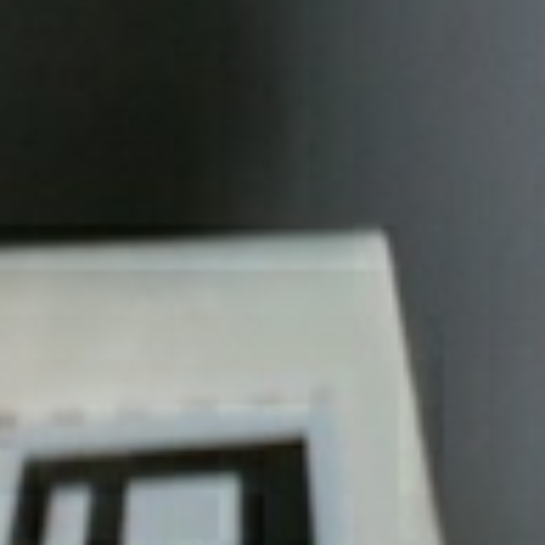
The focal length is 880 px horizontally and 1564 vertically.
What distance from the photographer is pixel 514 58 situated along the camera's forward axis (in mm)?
100

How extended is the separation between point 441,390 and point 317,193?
0.074 feet

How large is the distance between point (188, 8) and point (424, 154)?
0.095ft

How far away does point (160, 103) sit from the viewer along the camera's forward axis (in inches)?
3.96

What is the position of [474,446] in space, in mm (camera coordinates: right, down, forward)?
(26, 13, 115)

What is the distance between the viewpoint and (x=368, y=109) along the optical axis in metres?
0.101

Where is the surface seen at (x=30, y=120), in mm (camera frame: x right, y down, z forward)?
(-27, -10, 101)

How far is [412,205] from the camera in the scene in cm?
10.5

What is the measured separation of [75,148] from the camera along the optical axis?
102 mm

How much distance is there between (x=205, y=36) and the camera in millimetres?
99

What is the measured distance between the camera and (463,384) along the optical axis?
112 millimetres

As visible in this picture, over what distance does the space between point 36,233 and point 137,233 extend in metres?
0.012

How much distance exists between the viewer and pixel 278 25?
0.099 meters

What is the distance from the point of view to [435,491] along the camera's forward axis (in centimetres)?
11.6

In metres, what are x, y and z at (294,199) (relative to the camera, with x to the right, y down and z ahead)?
(0.003, -0.005, 0.104)
